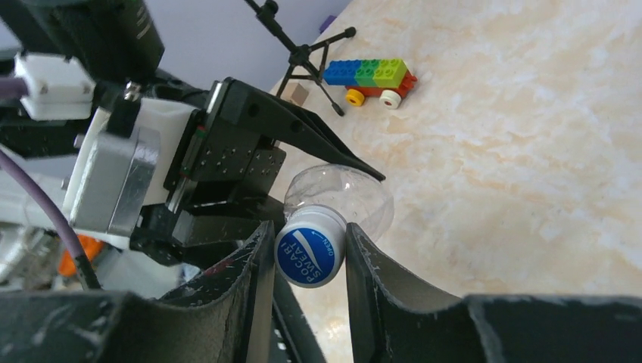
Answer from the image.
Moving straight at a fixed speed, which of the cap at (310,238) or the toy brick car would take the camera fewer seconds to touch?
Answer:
the cap
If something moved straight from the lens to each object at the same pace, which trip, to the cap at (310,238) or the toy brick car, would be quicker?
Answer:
the cap
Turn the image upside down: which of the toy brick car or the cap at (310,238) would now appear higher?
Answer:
the cap
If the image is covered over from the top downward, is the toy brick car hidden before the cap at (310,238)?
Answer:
yes
